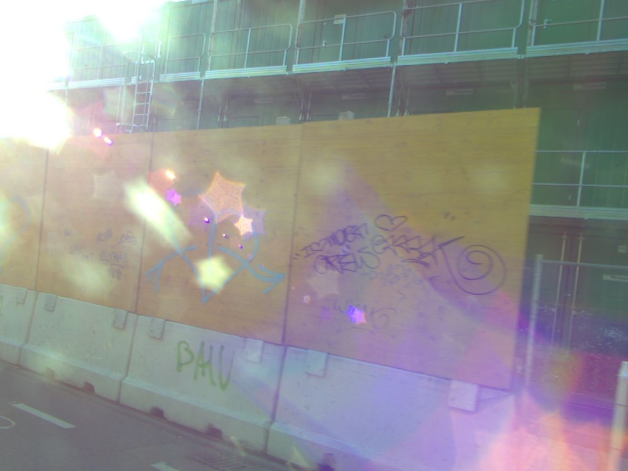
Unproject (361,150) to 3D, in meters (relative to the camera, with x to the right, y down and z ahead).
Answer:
(0.41, -0.70, 4.73)

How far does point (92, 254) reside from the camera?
6.41 metres

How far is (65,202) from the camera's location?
678cm

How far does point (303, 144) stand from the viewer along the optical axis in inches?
198

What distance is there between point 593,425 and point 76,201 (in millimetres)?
7205

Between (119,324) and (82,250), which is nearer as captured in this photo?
(119,324)

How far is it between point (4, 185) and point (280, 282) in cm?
494

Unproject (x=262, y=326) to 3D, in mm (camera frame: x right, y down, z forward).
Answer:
(-506, 849, 5110)

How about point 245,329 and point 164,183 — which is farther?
point 164,183

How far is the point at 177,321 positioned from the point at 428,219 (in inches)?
114

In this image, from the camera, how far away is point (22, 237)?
23.6 feet

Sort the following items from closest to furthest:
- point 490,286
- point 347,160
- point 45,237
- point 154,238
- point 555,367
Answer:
point 490,286
point 347,160
point 154,238
point 45,237
point 555,367

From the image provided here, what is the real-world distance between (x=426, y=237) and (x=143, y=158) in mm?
3430

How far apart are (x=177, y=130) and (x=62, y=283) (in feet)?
8.42

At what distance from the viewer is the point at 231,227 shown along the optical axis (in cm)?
538

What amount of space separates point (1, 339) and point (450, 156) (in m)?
6.33

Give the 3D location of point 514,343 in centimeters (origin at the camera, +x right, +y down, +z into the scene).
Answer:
(149, 79, 406)

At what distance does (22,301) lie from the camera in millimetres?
7007

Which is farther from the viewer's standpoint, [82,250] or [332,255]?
[82,250]

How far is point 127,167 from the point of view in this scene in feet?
20.5

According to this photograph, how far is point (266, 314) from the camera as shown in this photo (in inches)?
201

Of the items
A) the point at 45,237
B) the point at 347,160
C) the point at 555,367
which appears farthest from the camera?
the point at 555,367

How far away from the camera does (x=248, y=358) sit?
5072 millimetres
